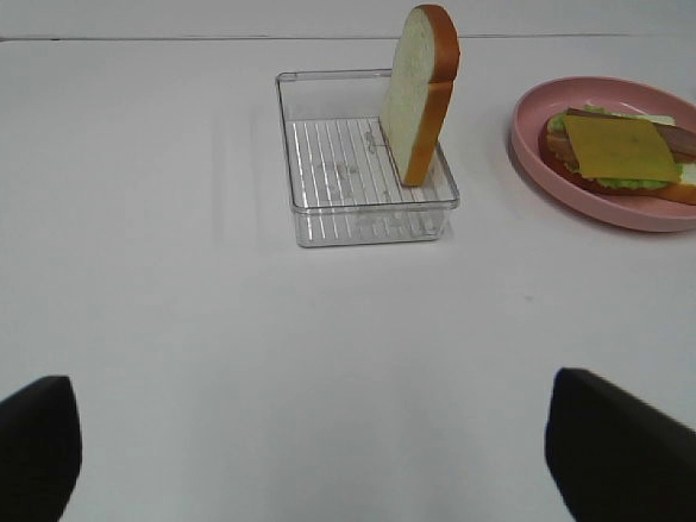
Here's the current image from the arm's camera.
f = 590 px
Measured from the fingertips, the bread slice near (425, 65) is 40.0 cm away.
